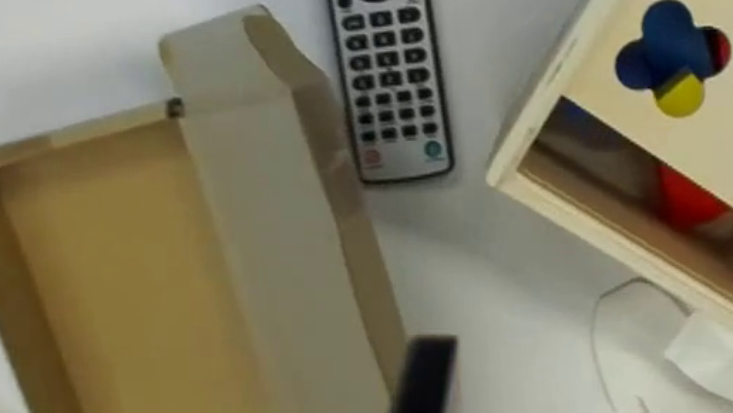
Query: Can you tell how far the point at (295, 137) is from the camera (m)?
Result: 0.433 meters
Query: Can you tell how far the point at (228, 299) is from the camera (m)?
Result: 0.573 meters
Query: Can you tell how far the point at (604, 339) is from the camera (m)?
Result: 0.553 meters
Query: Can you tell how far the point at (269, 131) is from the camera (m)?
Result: 0.445 meters
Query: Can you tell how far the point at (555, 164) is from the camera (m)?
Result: 0.488 meters
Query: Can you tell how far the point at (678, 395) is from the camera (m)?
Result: 0.552 meters
